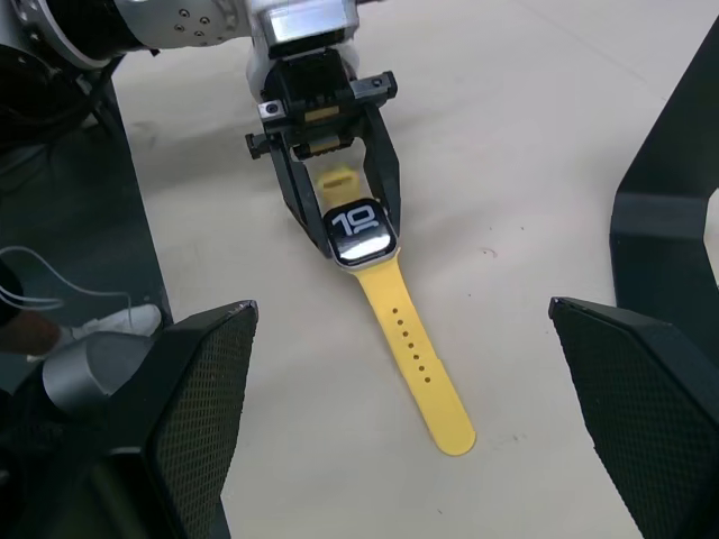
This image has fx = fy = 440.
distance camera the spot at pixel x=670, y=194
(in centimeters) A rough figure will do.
27
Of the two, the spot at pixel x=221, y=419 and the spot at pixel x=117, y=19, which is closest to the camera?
spot at pixel x=221, y=419
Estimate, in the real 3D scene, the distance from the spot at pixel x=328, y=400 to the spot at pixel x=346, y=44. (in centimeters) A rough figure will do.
19
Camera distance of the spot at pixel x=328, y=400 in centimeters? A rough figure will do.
23
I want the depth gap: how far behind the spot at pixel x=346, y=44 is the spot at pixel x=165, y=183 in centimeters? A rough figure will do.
10
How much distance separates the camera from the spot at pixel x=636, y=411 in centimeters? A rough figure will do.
7
